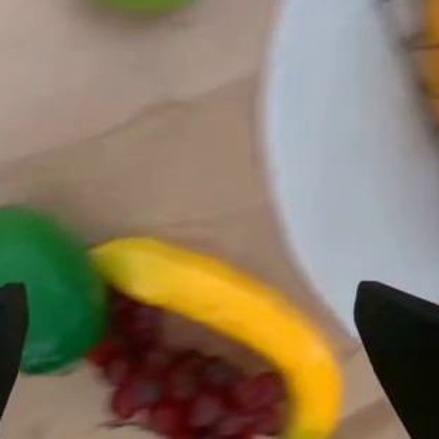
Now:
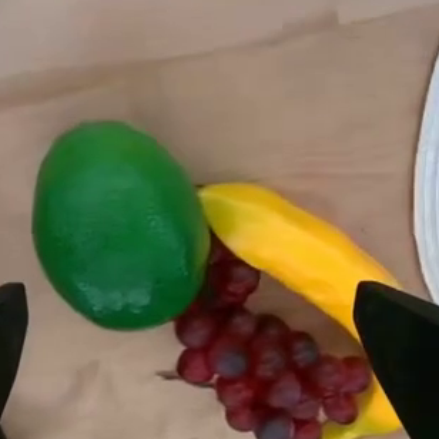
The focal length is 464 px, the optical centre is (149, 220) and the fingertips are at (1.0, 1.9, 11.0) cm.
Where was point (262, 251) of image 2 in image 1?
[159, 290]
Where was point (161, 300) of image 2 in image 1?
[67, 345]
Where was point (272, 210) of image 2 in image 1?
[163, 255]
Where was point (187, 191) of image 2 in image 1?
[76, 252]
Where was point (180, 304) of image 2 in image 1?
[85, 345]
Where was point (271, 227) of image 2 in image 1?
[164, 269]
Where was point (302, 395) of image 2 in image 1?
[223, 412]
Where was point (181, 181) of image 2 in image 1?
[69, 243]
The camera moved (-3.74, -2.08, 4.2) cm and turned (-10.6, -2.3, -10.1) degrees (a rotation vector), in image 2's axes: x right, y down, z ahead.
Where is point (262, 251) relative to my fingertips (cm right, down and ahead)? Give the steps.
Match in image 1: (159, 290)
Lens distortion: small
Without the rotation = (159, 290) rotated by (10.6, 2.3, 10.1) degrees = (173, 206)
Shift in x = 173 - 262 = -89 px
Pixels from centre = 173 - 149 = 24 px
Depth = (focal length · move right - pixels from centre · move ahead) / shift = (464 · (-3.74) - 24 · 4.2) / (-89) = (-1735.36 - 100.8) / (-89) = -1836.16 / (-89) = 20.6 cm
Right of the camera = (x - centre x) · depth / focal length = (262 - 149) · 20.6 / 464 = 5.0 cm
Down from the camera = (y - centre y) · depth / focal length = (251 - 220) · 20.6 / 464 = 1.4 cm
From the fingertips = (right, down, depth) - fingertips = (5.0, 1.4, 20.6) - (1.0, 1.9, 11.0) = (4.0, -0.5, 9.6) cm
Would closing now pinch that exact spot? no
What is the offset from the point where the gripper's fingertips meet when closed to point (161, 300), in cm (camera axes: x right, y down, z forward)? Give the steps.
Match in image 1: (67, 345)
Lens distortion: small
Without the rotation = (67, 345) rotated by (10.6, 2.3, 10.1) degrees = (76, 242)
Shift in x = 76 - 161 = -85 px
Pixels from centre = 76 - 149 = -73 px
Depth = (focal length · move right - pixels from centre · move ahead) / shift = (464 · (-3.74) - (-73) · 4.2) / (-85) = (-1735.36 - (-306.6)) / (-85) = -1428.76 / (-85) = 16.8 cm
Right of the camera = (x - centre x) · depth / focal length = (161 - 149) · 16.8 / 464 = 0.4 cm
Down from the camera = (y - centre y) · depth / focal length = (300 - 220) · 16.8 / 464 = 2.9 cm
From the fingertips = (right, down, depth) - fingertips = (0.4, 2.9, 16.8) - (1.0, 1.9, 11.0) = (-0.6, 1.0, 5.8) cm
Would closing now pinch that exact spot? no
